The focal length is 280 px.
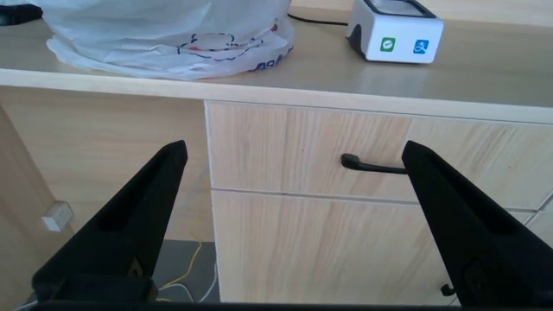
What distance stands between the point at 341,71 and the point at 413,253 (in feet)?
1.097

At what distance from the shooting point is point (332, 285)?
0.535m

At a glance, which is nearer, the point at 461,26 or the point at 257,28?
the point at 257,28

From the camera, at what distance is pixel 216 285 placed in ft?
3.508

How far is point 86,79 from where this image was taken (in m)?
0.288

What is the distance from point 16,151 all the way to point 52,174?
169mm

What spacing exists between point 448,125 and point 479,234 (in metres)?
0.276

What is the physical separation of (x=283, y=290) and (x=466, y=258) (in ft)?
1.695

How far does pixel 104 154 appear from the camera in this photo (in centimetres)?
95.1

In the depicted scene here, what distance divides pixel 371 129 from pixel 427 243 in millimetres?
256

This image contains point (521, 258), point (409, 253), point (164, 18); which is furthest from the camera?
point (409, 253)

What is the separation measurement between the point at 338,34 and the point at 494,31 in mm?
326

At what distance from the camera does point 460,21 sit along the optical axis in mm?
571

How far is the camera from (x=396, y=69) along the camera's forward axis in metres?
0.351

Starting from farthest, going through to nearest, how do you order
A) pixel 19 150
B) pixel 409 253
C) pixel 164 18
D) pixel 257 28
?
pixel 19 150
pixel 409 253
pixel 257 28
pixel 164 18

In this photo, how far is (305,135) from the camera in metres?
0.325

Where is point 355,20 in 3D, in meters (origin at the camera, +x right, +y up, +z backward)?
(0.122, 0.205, -0.404)

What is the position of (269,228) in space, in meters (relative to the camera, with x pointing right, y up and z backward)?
(-0.005, -0.106, -0.435)

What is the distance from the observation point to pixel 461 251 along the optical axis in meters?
0.087

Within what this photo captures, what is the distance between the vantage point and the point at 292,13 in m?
0.557

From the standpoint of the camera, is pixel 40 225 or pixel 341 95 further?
pixel 40 225

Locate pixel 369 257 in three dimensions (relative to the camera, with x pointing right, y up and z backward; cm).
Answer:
(16.6, -16.7, -47.6)
